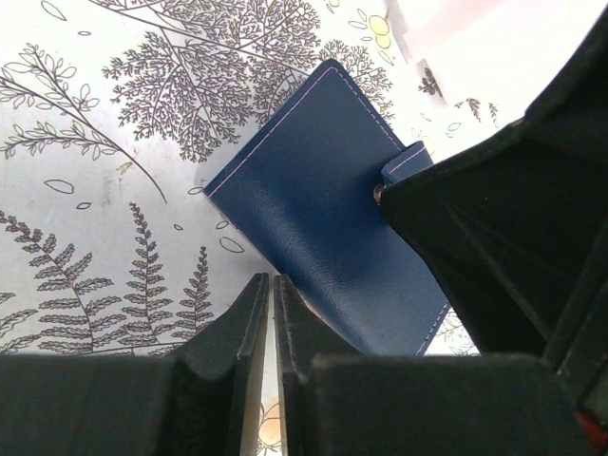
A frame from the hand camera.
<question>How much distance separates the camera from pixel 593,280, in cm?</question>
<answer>6 centimeters.</answer>
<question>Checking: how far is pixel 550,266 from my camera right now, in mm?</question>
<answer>89 millimeters.</answer>
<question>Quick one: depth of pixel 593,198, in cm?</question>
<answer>7 centimeters.</answer>
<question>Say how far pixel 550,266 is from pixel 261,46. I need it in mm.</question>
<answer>129 millimeters.</answer>
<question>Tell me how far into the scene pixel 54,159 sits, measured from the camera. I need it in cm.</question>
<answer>12 centimeters.</answer>
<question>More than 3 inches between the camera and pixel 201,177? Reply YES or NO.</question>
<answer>YES.</answer>
